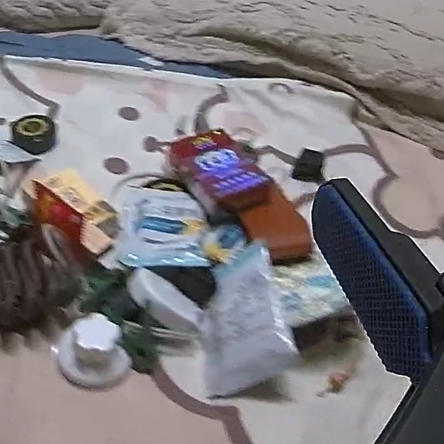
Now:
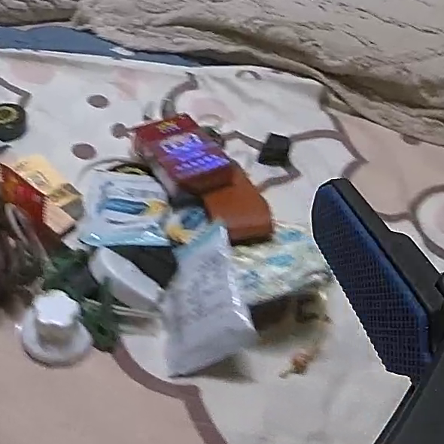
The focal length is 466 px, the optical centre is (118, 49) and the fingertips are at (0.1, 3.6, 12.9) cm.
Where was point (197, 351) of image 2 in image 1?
[237, 373]
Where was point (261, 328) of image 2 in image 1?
[302, 349]
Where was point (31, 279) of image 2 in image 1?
[68, 301]
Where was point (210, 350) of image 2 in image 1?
[251, 372]
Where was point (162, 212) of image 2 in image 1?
[200, 231]
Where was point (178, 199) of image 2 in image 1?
[216, 217]
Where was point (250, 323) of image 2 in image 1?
[292, 345]
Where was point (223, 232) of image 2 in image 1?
[264, 252]
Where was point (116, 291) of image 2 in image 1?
[156, 313]
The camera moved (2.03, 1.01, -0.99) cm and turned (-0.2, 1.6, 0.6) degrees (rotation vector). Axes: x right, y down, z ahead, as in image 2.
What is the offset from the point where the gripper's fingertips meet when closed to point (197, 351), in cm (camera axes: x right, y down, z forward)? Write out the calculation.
Same point in image 1: (237, 373)
Lens distortion: too large to triangulate
Depth by eye ≈ 24.5 cm
Right of the camera ≈ 4.9 cm
Down from the camera ≈ 18.9 cm
Offset = (right, down, depth) - fingertips = (4.9, 18.9, 24.5) - (0.1, 3.6, 12.9) = (4.8, 15.3, 11.6) cm
Would closing now pinch that exact spot? no
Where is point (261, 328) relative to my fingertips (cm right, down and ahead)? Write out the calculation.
Same point in image 1: (302, 349)
Lens distortion: too large to triangulate
Depth by eye ≈ 25.8 cm
Right of the camera ≈ 9.5 cm
Down from the camera ≈ 18.4 cm
Offset = (right, down, depth) - fingertips = (9.5, 18.4, 25.8) - (0.1, 3.6, 12.9) = (9.4, 14.8, 12.9) cm
Would closing now pinch that exact spot? no
